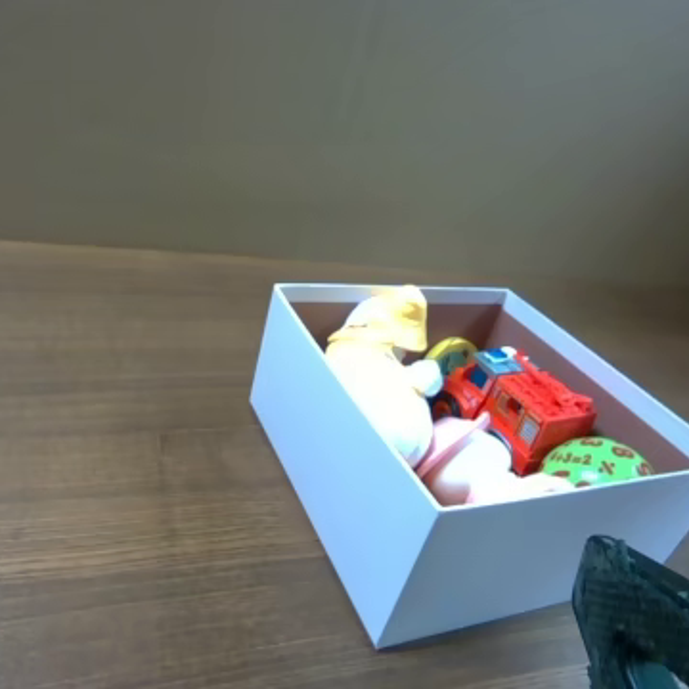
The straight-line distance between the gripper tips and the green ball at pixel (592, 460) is 293 mm.
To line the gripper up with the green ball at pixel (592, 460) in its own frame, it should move 168 mm right and 130 mm down.
